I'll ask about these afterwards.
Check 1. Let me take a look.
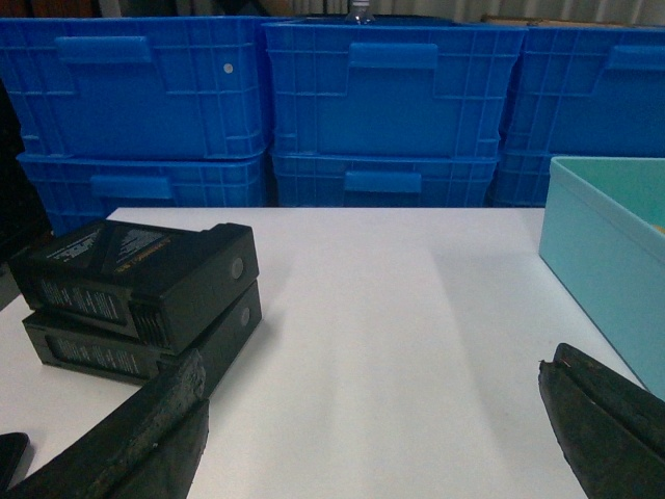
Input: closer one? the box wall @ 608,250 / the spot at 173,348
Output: the spot at 173,348
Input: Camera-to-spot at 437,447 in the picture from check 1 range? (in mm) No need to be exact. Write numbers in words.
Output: two hundred forty-nine millimetres
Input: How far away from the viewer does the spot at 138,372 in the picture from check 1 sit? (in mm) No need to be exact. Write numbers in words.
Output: two hundred seventy-four millimetres
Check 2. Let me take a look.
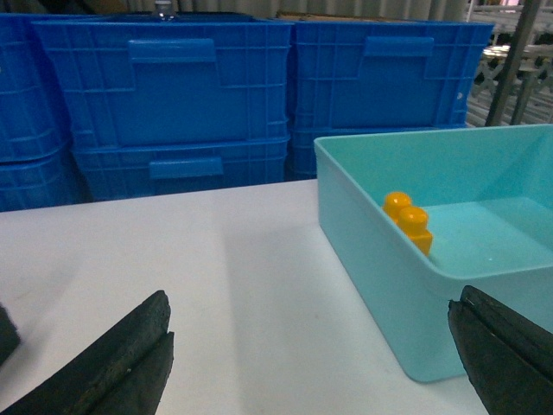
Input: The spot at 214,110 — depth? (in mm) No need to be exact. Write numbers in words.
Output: four hundred eighty-nine millimetres
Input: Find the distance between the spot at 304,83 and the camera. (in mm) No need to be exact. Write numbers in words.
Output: five hundred thirty-three millimetres
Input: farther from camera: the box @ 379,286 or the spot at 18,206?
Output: the spot at 18,206
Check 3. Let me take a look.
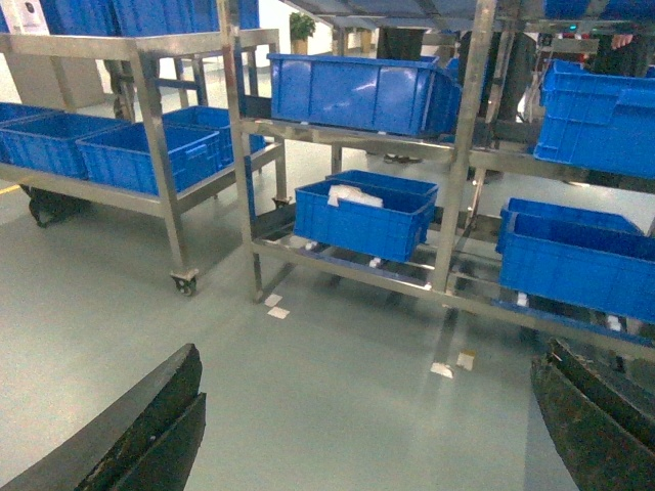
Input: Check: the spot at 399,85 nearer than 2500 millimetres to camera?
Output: yes
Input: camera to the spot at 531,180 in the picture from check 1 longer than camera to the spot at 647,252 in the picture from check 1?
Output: yes
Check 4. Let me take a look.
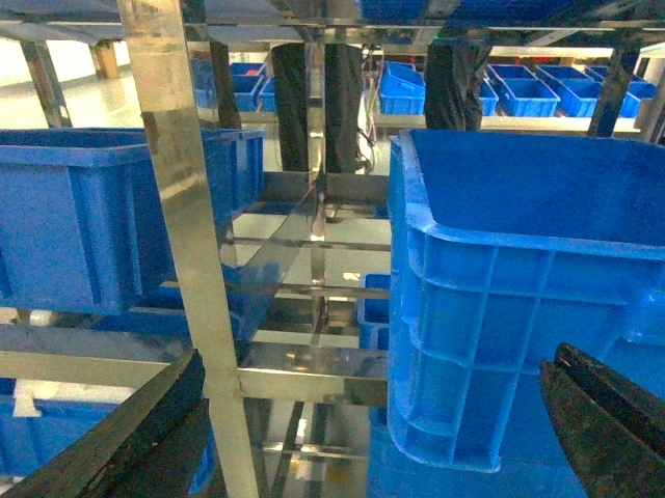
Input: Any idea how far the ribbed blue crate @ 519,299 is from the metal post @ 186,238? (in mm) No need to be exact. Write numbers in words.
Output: two hundred thirty-seven millimetres
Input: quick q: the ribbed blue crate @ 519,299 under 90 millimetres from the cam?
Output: no
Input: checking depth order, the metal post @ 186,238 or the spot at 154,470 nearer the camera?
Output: the spot at 154,470
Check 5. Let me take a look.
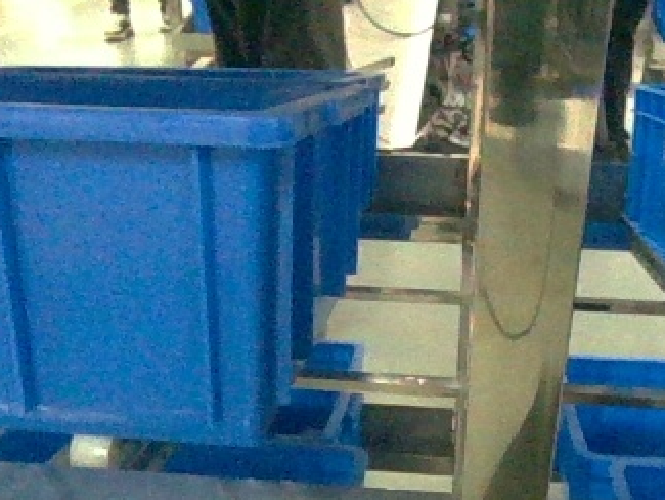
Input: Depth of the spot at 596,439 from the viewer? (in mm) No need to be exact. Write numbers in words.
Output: one thousand thirty-two millimetres
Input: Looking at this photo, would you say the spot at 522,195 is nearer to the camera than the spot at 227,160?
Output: yes
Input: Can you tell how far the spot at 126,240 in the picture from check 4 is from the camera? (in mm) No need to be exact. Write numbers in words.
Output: four hundred forty-five millimetres
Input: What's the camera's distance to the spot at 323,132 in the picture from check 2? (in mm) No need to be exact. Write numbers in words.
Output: five hundred seventy millimetres
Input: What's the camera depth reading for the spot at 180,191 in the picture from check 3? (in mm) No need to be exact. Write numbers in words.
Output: one thousand four hundred sixty-eight millimetres
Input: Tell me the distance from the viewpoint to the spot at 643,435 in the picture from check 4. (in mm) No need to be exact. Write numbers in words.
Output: seventy-four millimetres
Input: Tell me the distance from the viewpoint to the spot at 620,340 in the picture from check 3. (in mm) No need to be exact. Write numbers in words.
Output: one thousand forty-six millimetres
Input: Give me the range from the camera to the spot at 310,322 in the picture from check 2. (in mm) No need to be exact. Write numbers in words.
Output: two hundred eighty-nine millimetres
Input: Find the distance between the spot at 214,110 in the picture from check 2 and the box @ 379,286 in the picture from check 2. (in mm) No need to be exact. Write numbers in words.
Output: three hundred forty-seven millimetres
